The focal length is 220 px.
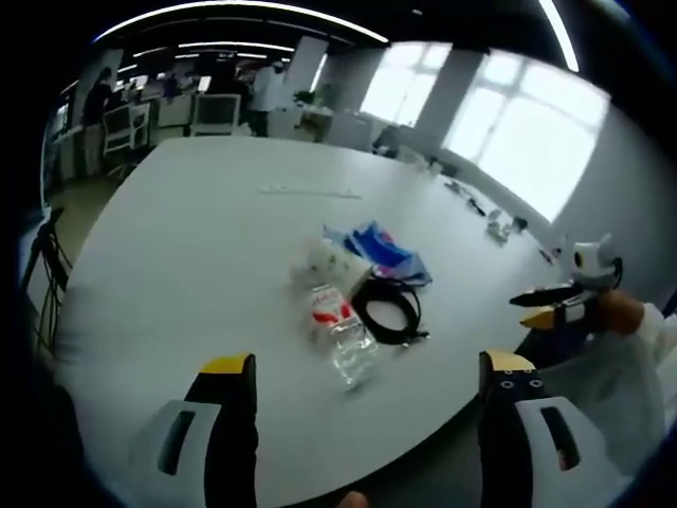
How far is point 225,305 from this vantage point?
10.14 inches

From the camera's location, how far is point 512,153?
1878 mm

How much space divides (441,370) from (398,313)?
0.117 m

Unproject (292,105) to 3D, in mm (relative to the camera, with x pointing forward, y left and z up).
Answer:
(2530, 951, 2205)

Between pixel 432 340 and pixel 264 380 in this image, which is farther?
pixel 432 340

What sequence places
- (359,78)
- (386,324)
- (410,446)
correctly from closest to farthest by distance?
(410,446) < (386,324) < (359,78)

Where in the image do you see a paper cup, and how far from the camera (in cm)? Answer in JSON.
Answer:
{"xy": [324, 265], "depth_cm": 30.2}

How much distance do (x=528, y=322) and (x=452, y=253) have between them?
0.384 m

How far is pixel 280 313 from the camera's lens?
0.928 ft

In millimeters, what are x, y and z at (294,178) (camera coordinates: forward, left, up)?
(614, 192, 244)

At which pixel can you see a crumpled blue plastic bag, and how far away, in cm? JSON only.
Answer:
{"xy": [384, 254], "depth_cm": 41.0}

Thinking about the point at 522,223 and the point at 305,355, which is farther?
the point at 522,223

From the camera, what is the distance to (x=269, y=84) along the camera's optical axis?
1792 mm

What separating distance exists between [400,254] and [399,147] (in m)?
2.152

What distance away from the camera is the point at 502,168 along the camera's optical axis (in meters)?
2.019

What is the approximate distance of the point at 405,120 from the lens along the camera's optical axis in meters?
2.996

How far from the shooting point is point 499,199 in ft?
6.942

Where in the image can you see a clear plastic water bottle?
(341, 338)

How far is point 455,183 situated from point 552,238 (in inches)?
54.01

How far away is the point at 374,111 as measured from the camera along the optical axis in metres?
3.484

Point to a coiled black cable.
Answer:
(389, 313)
